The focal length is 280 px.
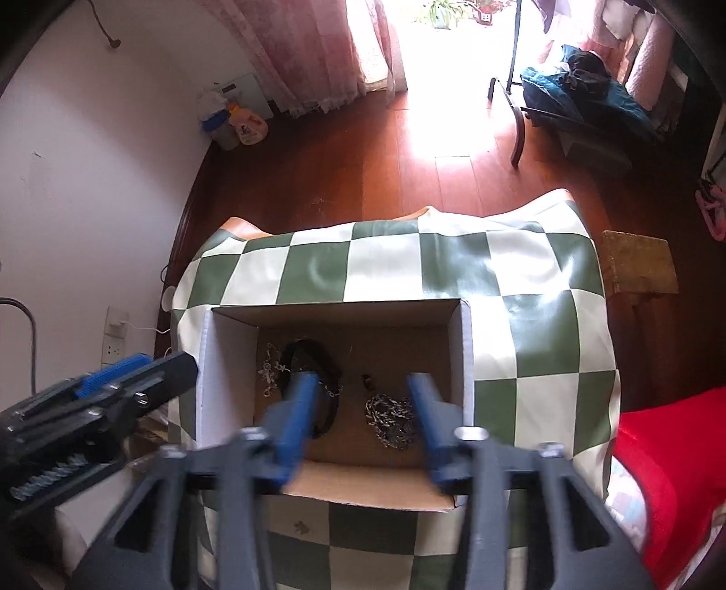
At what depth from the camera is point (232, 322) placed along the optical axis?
0.683 feet

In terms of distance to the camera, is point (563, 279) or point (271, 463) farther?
point (563, 279)

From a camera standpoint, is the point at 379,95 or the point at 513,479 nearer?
the point at 513,479

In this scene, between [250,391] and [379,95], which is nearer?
[250,391]

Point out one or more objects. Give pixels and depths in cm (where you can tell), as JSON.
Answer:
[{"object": "silver charm chain", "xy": [268, 371]}, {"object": "small dark bead", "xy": [369, 381], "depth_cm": 21.4}, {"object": "coiled metal chain", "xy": [393, 420]}, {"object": "open cardboard box", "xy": [468, 346], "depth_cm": 14.0}, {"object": "chair", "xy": [641, 263]}, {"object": "green-and-white checked cloth", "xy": [385, 268], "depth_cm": 27.8}]

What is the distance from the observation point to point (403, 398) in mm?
205

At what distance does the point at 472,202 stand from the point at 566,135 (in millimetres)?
526

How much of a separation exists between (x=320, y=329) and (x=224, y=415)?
10.7 centimetres

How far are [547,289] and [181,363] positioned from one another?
288mm

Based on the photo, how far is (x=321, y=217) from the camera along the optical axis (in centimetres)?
85.1

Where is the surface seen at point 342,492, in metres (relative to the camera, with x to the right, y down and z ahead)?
(-0.011, 0.113, 0.146)

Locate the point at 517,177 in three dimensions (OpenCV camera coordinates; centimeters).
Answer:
(51.6, -43.3, 74.5)

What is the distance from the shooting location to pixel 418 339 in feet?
0.701

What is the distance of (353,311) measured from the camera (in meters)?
0.180

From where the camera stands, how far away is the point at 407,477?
0.172 metres

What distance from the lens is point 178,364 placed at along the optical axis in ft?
0.360

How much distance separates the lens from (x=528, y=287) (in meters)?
0.229

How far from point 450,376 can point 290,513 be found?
0.620ft
